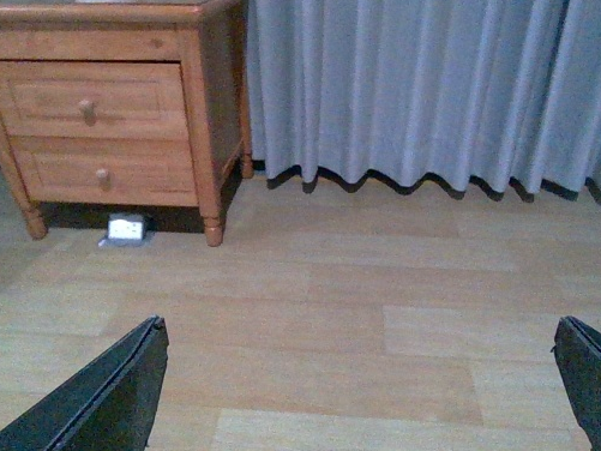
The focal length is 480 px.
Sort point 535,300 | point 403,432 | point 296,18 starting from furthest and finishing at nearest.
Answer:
point 296,18
point 535,300
point 403,432

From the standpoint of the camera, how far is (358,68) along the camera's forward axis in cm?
114.8

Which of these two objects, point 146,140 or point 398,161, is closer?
point 146,140

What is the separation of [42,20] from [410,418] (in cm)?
91.0

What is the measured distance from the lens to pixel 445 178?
1.285m

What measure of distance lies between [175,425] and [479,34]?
3.337ft

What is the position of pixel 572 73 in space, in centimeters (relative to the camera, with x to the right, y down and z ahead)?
(65.1, -36.3, 110.9)

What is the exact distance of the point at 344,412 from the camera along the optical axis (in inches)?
28.07

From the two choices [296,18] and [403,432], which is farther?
[296,18]

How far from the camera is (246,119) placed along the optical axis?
1269mm

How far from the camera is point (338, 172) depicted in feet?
4.291

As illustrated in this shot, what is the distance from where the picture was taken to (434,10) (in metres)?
1.057

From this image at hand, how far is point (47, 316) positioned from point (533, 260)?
3.236 feet

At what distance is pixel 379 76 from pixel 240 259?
0.562 metres

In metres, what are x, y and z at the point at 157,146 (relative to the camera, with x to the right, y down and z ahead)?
(-0.282, -0.156, 0.958)

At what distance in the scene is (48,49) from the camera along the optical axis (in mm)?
878

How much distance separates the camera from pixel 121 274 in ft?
3.349

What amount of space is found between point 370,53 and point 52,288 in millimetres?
870

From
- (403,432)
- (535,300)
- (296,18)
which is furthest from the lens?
(296,18)

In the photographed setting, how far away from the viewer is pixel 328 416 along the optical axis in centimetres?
70.5

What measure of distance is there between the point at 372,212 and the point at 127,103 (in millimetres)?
622

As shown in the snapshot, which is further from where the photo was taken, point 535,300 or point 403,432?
point 535,300

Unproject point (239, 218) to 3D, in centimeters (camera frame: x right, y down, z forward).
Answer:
(-15.2, -1.7, 120.5)
